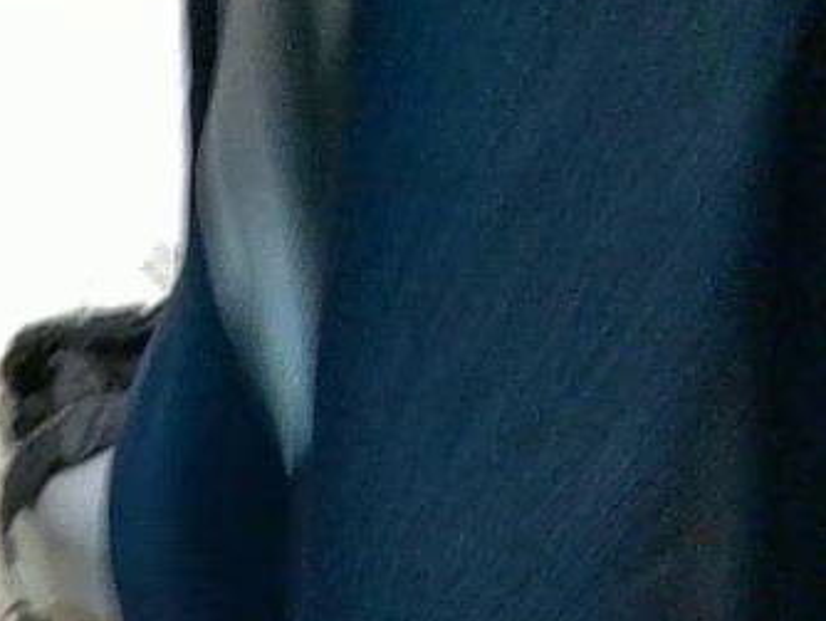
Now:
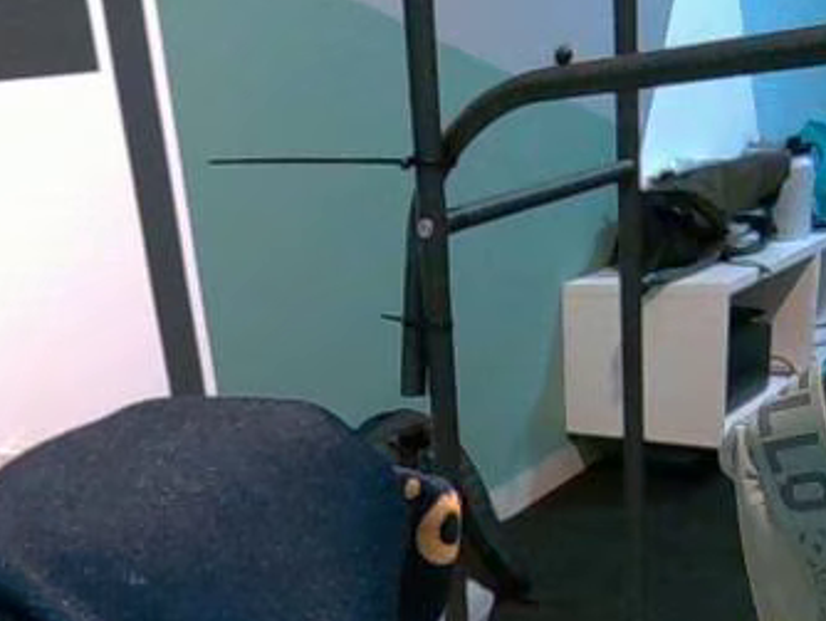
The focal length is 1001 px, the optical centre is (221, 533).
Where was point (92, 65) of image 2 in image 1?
out of view
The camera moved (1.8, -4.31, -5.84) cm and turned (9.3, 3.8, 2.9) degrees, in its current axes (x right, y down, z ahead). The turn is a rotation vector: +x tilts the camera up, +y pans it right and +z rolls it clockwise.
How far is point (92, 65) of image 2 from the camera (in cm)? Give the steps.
Match in image 1: out of view, so can't triangulate
Depth ≈ 111.6 cm
